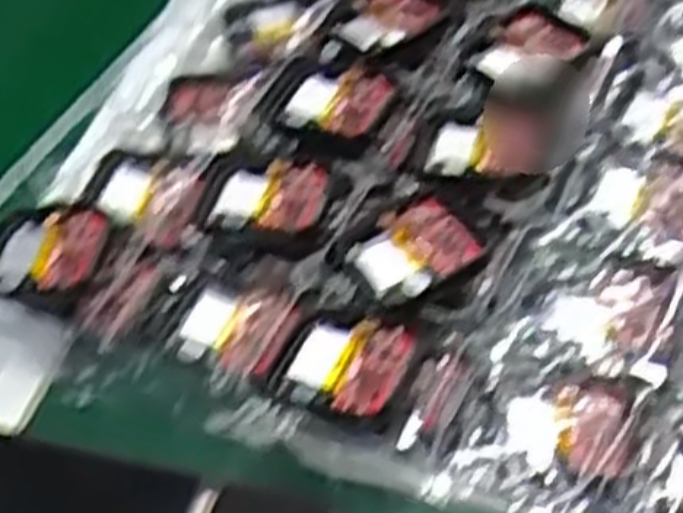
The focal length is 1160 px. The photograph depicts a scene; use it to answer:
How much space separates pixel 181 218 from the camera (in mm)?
409

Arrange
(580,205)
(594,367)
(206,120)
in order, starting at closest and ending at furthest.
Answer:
1. (594,367)
2. (580,205)
3. (206,120)

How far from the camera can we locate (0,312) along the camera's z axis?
1.215ft

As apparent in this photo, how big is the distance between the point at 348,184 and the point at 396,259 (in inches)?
1.67

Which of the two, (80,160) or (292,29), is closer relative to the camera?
(80,160)

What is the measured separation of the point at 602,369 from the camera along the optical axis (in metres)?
0.335

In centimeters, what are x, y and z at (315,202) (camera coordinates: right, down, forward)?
(-0.8, -1.7, 38.2)

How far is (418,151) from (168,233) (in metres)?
0.092

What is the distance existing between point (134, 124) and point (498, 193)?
141mm

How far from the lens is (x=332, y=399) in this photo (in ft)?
1.084

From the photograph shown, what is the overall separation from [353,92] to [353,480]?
0.491 ft

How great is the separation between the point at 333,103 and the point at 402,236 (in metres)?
0.076

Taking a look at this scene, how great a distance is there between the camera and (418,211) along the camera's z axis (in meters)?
0.374

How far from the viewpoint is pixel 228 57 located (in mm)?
460

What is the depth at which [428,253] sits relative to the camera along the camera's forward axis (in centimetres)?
36.6

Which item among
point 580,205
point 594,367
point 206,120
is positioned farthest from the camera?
point 206,120

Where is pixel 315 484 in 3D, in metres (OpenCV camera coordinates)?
(-0.007, 0.066, 0.332)

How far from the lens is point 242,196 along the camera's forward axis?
15.68 inches

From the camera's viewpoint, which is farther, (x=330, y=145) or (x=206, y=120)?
(x=206, y=120)

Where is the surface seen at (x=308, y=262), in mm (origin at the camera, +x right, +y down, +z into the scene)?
(-10, 2, 366)

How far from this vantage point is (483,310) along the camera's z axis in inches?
13.82

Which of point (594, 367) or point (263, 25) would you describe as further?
point (263, 25)

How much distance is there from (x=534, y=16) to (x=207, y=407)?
7.44 inches
